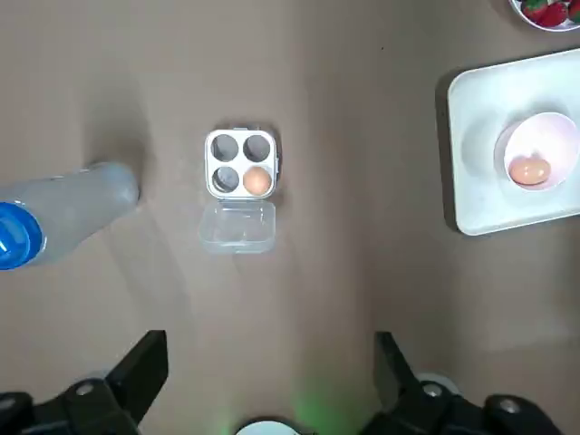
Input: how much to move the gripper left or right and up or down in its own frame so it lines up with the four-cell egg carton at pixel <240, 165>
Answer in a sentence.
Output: Shift 2.9 inches left and 3.5 inches up.
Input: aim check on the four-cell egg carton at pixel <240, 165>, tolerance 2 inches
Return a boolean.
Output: False
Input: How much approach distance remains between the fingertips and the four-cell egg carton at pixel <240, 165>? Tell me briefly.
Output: 15.1 inches ahead.
